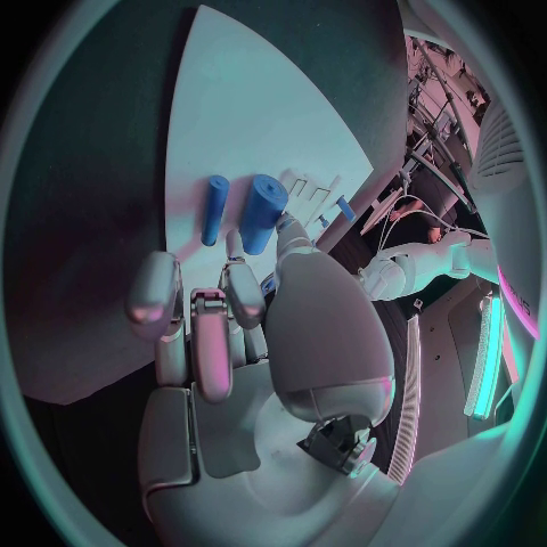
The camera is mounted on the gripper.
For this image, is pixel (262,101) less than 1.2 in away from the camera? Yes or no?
No
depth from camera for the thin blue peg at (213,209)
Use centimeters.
10 cm
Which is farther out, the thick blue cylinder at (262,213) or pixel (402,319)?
Pixel (402,319)
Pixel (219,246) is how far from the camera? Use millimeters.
158 mm
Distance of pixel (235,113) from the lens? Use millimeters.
71 mm
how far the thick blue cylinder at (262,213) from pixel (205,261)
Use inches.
3 in
